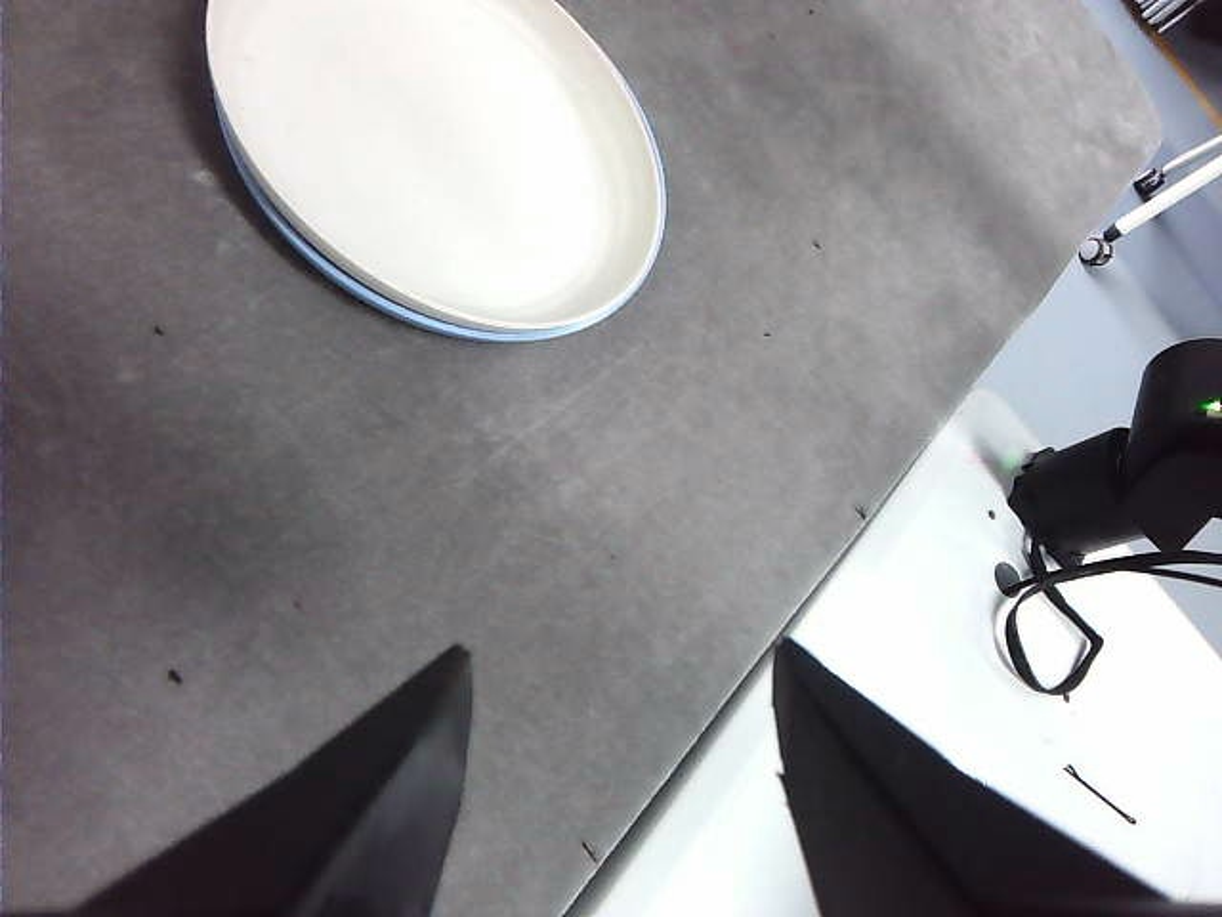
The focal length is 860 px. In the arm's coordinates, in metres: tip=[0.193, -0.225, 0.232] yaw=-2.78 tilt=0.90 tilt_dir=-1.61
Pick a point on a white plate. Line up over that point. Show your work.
White plate: at (436, 157)
Where the gripper would land: (359, 795)
Offset right in the image ≈ -0.003 m
Offset up in the image ≈ 0.266 m
Image right, in the arm's axes = (cos(yaw), sin(yaw)) = (cos(-2.78), sin(-2.78)) = (-0.935, -0.354)
Image up, in the arm's axes = (-sin(yaw), cos(yaw)) = (0.354, -0.935)
Move = offset right * image right + offset up * image up = -0.003 * (-0.935, -0.354) + 0.266 * (0.354, -0.935) = (0.097, -0.248) m
Goal = tip + move = (0.193, -0.225) + (0.097, -0.248) = (0.290, -0.473) m
Length of the move = sqrt(0.097^2 + (-0.248)^2) = 0.266 m
Lined up before moving (within 0.02 m)? 0.266 >= 0.02, so no
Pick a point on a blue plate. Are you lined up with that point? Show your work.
Blue plate: at (354, 287)
Where the gripper would land: (359, 795)
Offset right in the image ≈ -0.029 m
Offset up in the image ≈ 0.182 m
Image right, in the arm's axes = (cos(yaw), sin(yaw)) = (cos(-2.78), sin(-2.78)) = (-0.935, -0.354)
Image up, in the arm's axes = (-sin(yaw), cos(yaw)) = (0.354, -0.935)
Move = offset right * image right + offset up * image up = -0.029 * (-0.935, -0.354) + 0.182 * (0.354, -0.935) = (0.092, -0.160) m
Goal = tip + move = (0.193, -0.225) + (0.092, -0.160) = (0.285, -0.385) m
Length of the move = sqrt(0.092^2 + (-0.160)^2) = 0.185 m
Lined up (within 0.02 m)? 0.185 >= 0.02, so no
